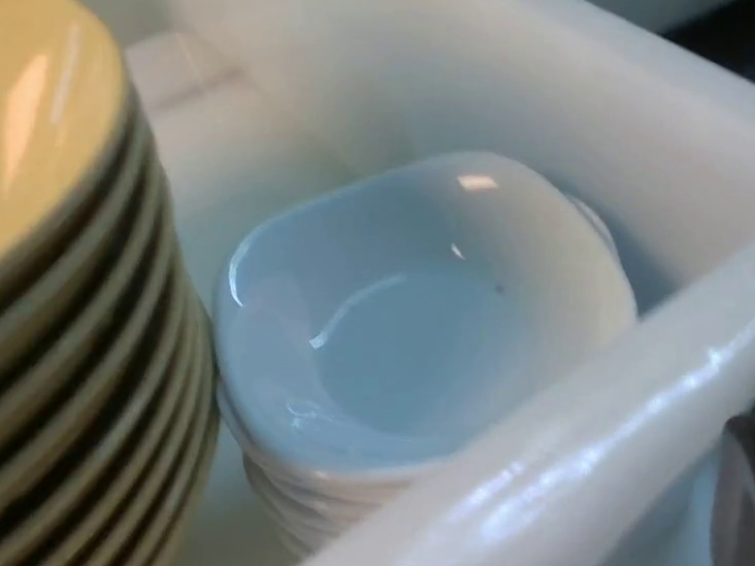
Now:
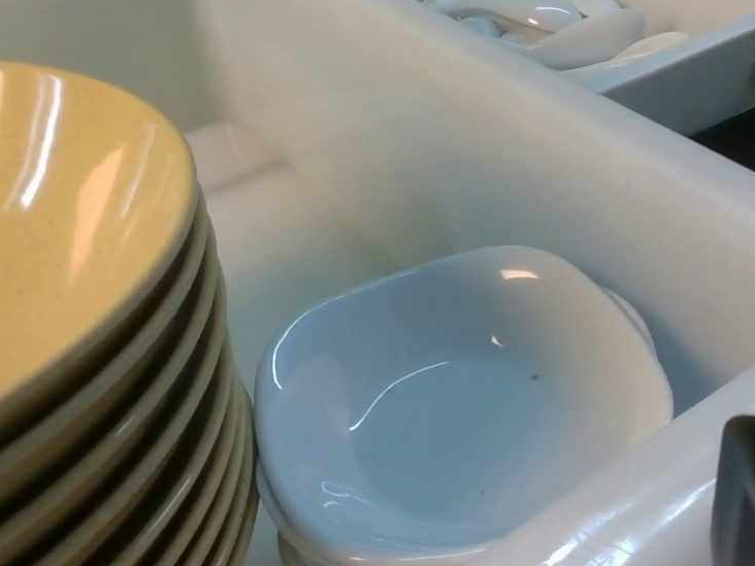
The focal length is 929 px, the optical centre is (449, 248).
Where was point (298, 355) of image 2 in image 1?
[257, 271]
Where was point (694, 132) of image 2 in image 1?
[664, 29]
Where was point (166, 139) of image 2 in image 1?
[94, 37]
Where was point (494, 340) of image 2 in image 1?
[455, 251]
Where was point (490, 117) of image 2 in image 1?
[447, 15]
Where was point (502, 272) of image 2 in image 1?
[461, 180]
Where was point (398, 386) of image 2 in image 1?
[357, 296]
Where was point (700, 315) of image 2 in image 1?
[664, 218]
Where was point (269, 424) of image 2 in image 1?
[224, 338]
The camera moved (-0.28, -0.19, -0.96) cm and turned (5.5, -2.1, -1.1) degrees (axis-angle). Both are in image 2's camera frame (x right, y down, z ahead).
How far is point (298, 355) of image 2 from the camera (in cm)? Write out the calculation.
Match in image 1: (257, 271)
Lens distortion: small
Without the rotation = (257, 271) rotated by (-5.5, 2.1, 1.1) degrees = (290, 357)
Parallax in x = 290 - 298 = -8 px, too small to triangulate
Estimated depth ≈ 31.1 cm
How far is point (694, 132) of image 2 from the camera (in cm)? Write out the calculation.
Match in image 1: (664, 29)
Lens distortion: small
Without the rotation = (664, 29) rotated by (-5.5, 2.1, 1.1) degrees = (699, 124)
Parallax in y = 124 - 132 = -8 px, too small to triangulate
Estimated depth ≈ 54.4 cm
